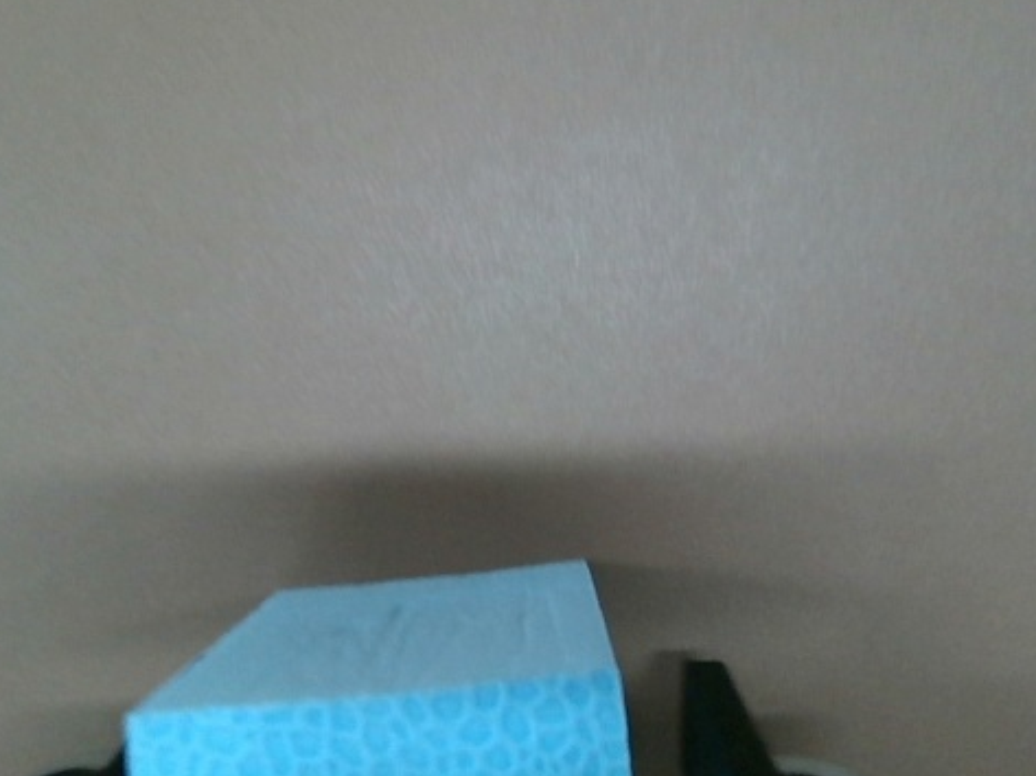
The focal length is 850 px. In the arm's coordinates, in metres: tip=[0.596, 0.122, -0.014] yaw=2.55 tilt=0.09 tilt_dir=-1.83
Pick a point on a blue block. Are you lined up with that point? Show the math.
Blue block: at (393, 742)
Going straight down, the gripper lands at: (463, 685)
Gap right in the image ≈ -0.002 m
Gap up in the image ≈ 0.018 m, ignoring height (the point only appears below the landing spot because of the viewpoint)
Image right, in the arm's axes = (cos(yaw), sin(yaw)) = (cos(2.55), sin(2.55)) = (-0.830, 0.558)
Image up, in the arm's axes = (-sin(yaw), cos(yaw)) = (-0.558, -0.830)
Move = gap right × image right + gap up × image up = -0.002 × (-0.830, 0.558) + 0.018 × (-0.558, -0.830) = (-0.008, -0.016) m
Goal = tip + move = (0.596, 0.122) + (-0.008, -0.016) = (0.588, 0.106) m
Distance to move = √((-0.008)² + (-0.016)²) = 0.018 m
Lined up (within 0.02 m)? 0.018 < 0.02, so yes
